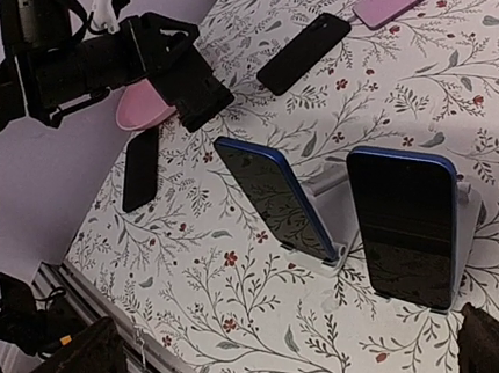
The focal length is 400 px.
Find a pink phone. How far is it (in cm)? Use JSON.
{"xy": [381, 7], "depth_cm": 51.9}
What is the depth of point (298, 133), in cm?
48.1
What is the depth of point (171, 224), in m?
0.51
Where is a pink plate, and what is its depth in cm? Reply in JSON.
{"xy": [146, 101], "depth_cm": 69.8}
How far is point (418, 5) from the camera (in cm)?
49.5
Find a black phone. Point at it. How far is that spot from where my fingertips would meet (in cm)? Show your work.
Where the fingertips would meet: at (291, 340), depth ~ 9.3 cm
Black phone: at (326, 30), depth ~ 55.3 cm
Ahead = object depth - fingertip depth = 55.3 - 9.3 = 46.0 cm
Right of the fingertips ~ 5.7 cm
Down from the fingertips ~ -20.8 cm
Total distance = sqrt(ahead**2 + right**2 + down**2) = sqrt(46.0**2 + 5.7**2 + (-20.8)**2) = 50.8 cm
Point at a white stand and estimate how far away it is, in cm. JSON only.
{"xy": [342, 227], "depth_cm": 38.0}
